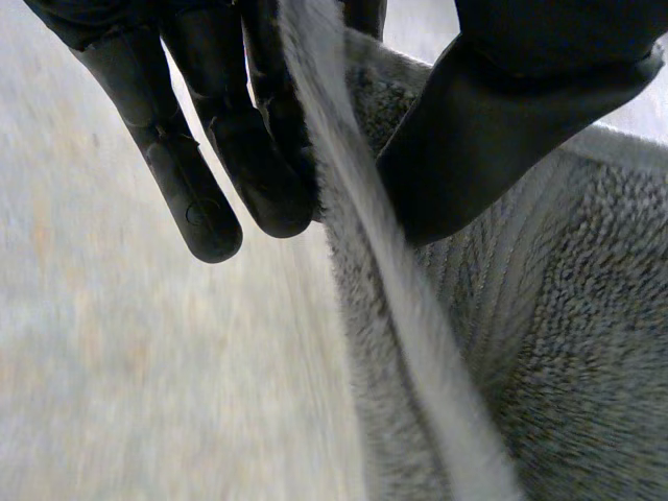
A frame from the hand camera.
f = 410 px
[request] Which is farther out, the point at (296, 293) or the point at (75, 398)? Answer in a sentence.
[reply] That would be the point at (296, 293).
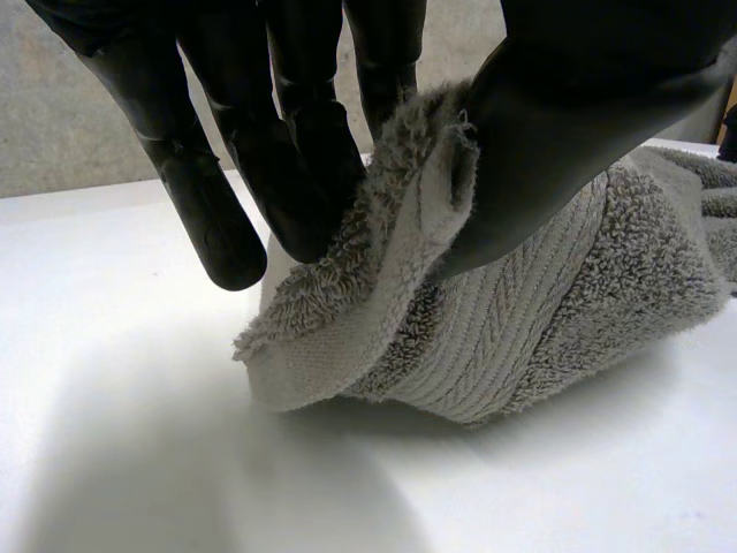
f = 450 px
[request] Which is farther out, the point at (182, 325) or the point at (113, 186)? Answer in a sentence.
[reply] That would be the point at (113, 186).
